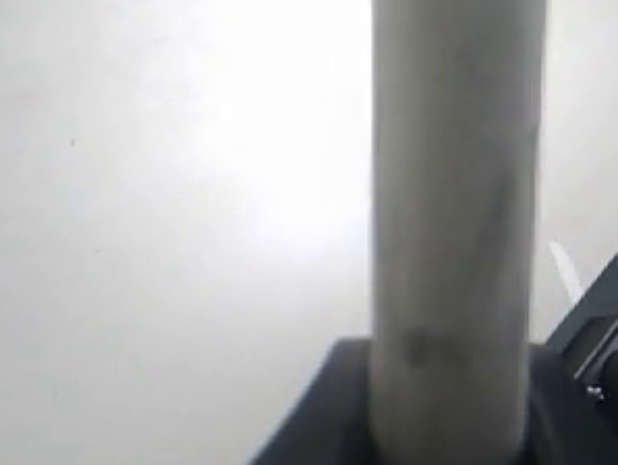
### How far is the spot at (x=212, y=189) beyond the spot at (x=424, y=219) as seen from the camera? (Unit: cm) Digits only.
32.6

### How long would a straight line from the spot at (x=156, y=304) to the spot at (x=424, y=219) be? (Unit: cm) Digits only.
30.3

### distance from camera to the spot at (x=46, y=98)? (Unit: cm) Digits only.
35.5

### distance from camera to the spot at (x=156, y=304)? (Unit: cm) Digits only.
37.4

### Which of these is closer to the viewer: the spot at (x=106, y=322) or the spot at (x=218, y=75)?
spot at (x=106, y=322)

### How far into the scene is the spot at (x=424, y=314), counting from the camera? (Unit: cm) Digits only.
8.2

